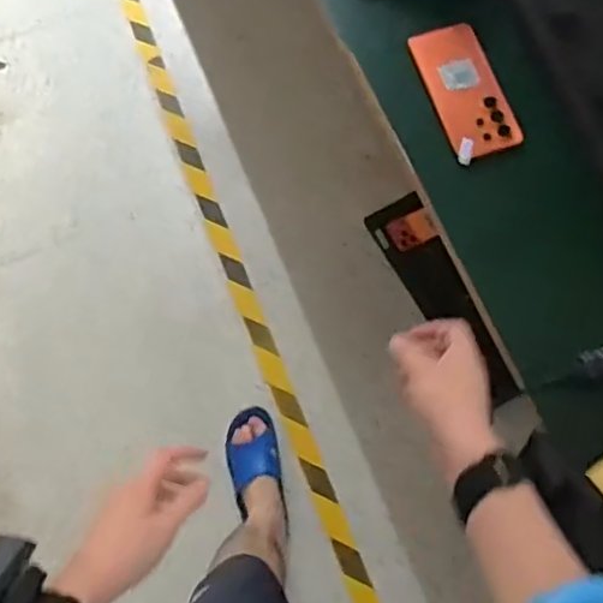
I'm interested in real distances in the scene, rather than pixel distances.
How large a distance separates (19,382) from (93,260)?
0.291 meters

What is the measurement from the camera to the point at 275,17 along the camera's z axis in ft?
5.366

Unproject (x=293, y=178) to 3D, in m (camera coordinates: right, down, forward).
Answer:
(-0.019, -0.298, 1.680)

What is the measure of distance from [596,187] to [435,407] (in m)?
0.378

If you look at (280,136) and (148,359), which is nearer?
(148,359)

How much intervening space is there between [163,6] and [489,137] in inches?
48.65

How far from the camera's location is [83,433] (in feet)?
4.763

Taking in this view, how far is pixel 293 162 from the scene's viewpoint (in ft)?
5.497

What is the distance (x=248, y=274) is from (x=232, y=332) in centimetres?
12.5

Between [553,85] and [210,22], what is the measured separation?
119.5 centimetres

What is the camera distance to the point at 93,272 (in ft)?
4.968

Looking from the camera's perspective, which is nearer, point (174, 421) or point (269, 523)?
point (269, 523)

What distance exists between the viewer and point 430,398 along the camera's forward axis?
524mm

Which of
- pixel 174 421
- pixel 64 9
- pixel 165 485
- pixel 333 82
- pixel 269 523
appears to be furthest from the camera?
pixel 64 9

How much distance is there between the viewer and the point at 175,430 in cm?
143.0

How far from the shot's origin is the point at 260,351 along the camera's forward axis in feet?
4.711

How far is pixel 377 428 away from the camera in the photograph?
156.5cm

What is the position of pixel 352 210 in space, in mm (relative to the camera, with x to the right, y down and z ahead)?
(118, -210, 1605)

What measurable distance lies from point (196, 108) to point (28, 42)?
50.0cm

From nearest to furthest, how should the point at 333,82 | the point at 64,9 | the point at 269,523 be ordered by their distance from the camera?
the point at 269,523 → the point at 333,82 → the point at 64,9

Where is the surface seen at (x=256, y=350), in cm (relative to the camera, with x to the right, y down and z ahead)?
(-9.1, 9.8, 143.6)

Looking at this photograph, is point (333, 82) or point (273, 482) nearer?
point (273, 482)

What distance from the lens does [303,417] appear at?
1386mm
